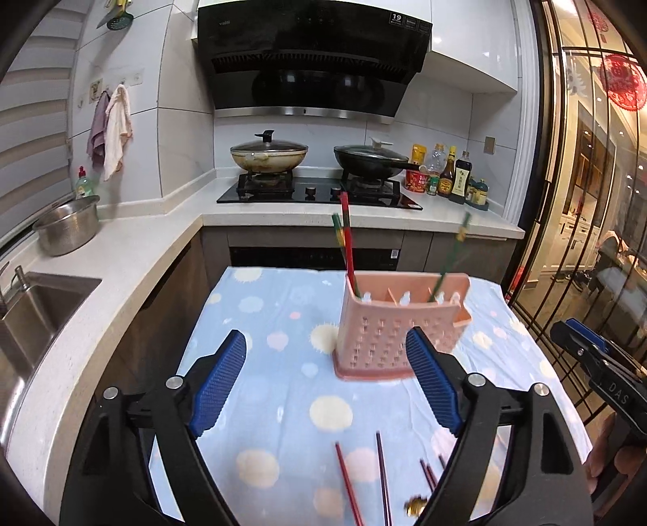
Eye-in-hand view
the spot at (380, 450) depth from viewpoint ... 23.1 cm
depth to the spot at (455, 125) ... 115.5 cm
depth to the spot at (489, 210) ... 107.5 cm
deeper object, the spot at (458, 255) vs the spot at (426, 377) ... The spot at (458, 255)
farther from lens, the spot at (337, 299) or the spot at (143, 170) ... The spot at (143, 170)
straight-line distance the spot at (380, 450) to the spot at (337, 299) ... 29.3 cm
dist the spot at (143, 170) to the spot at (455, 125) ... 154.8 cm
